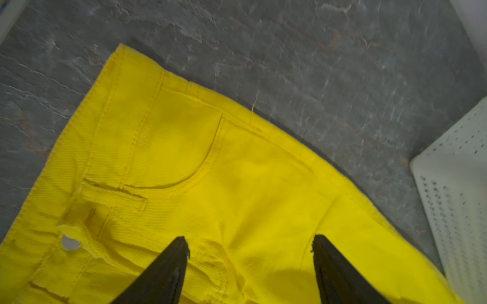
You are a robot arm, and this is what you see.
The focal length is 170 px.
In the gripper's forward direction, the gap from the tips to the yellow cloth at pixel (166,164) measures 7.8 cm.
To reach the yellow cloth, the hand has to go left.
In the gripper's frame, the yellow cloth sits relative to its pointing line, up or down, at 0.3 cm up.
